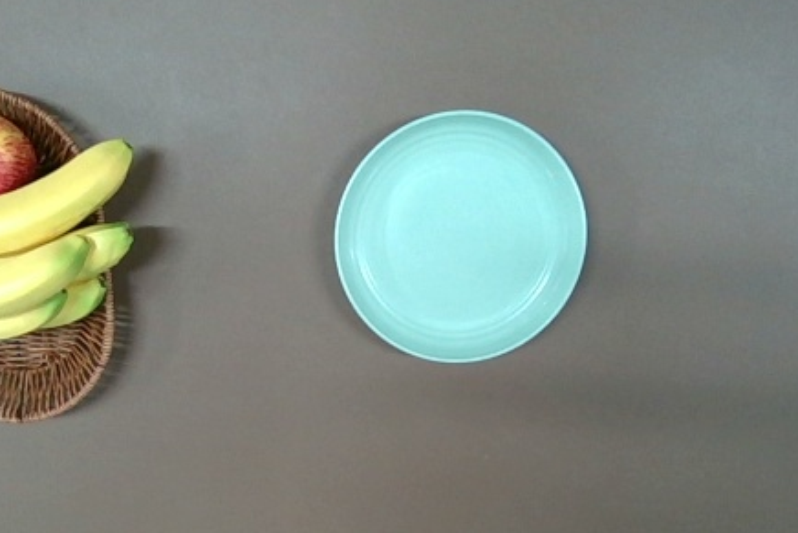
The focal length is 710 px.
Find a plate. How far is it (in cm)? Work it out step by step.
Pixel: (462, 213)
Endpoints: (335, 236), (586, 236)
Span in the image = 586 − 335 = 251 px
Real span ≈ 19.9 cm
Depth = focal length × real span / span in the image = 710 × 19.9 / 251 = 56.3 cm
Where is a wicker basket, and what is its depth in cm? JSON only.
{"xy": [32, 378], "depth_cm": 63.6}
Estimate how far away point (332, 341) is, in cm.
62.1
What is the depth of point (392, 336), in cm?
59.3
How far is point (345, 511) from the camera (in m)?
0.667
